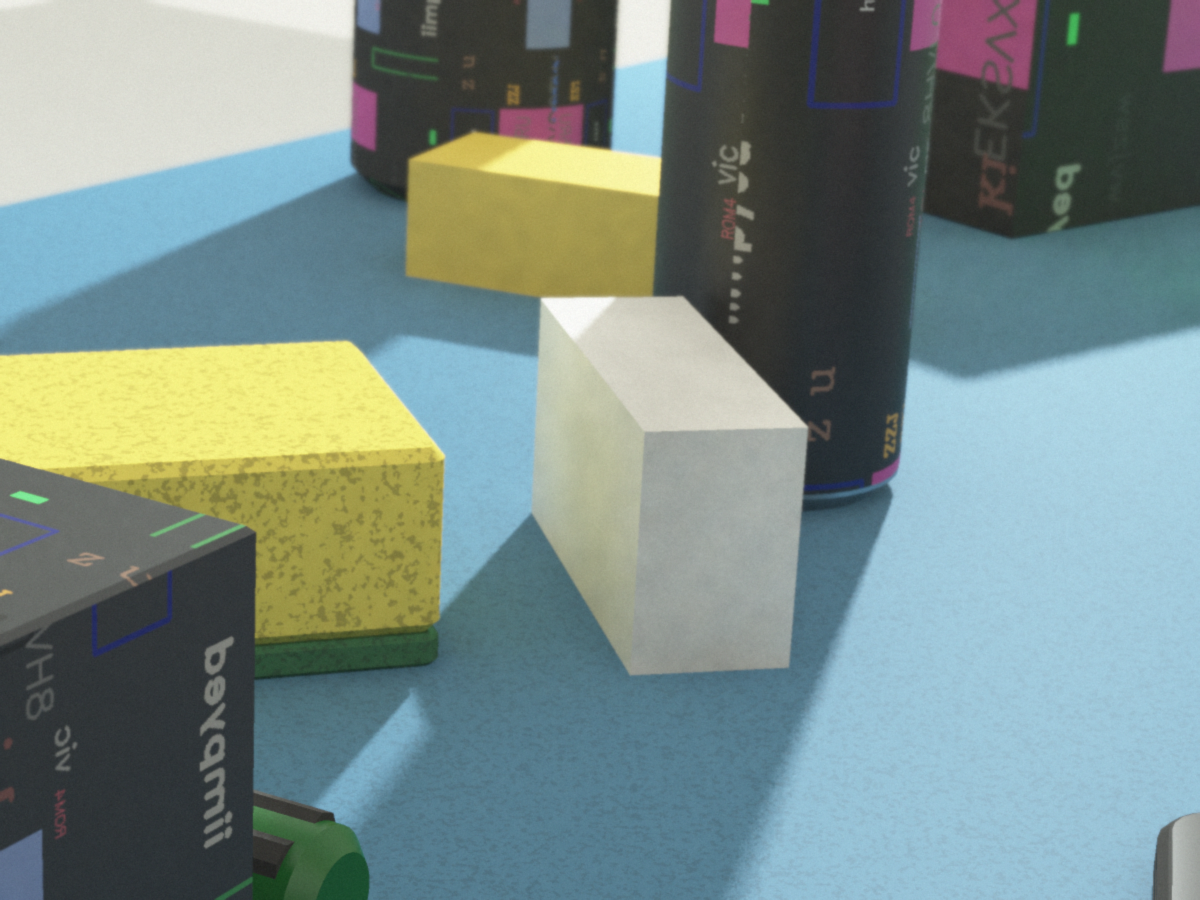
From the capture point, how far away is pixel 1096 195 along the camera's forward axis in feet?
2.58

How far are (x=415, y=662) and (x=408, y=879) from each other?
2.96 inches

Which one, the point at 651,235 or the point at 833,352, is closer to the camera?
the point at 833,352

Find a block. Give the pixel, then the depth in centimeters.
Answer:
(667,484), 45.2 centimeters

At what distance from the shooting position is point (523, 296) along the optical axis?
2.251 feet

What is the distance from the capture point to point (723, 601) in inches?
18.17

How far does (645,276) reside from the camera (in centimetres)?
67.3

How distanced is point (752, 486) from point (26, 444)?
120 mm

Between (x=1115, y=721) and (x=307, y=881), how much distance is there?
0.16 metres

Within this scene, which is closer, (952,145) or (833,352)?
(833,352)

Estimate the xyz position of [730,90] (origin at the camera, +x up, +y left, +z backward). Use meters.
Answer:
(0.068, -0.025, -0.517)

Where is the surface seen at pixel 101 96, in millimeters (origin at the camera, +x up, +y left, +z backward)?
(705, 994, -5418)

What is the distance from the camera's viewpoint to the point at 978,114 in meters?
0.77

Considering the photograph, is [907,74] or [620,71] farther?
[620,71]

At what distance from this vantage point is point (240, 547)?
304mm

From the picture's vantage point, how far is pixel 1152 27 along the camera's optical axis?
782 millimetres

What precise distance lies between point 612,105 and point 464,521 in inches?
11.03

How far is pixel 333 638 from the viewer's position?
45.5cm
